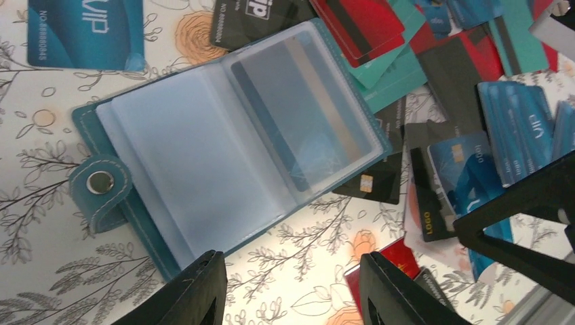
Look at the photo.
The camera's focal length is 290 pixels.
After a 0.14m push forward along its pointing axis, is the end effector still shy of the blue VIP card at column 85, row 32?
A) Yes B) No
B
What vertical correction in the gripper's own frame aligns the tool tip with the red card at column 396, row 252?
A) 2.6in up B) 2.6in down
B
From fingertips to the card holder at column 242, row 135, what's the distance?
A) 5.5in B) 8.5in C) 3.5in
C
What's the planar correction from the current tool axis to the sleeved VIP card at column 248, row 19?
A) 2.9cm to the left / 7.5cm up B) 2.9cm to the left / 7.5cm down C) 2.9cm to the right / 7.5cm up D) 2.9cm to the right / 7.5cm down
A
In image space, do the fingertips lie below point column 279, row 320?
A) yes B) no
B
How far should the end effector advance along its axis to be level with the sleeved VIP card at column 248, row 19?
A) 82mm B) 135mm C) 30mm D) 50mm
B
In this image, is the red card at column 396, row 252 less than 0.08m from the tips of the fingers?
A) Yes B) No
B
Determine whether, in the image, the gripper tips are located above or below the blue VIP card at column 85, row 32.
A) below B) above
A
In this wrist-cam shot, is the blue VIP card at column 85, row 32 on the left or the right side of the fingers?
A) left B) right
A
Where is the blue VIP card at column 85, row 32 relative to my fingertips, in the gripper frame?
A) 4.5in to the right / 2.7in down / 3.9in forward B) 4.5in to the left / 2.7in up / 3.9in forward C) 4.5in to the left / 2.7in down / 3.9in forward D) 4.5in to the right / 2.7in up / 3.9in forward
B
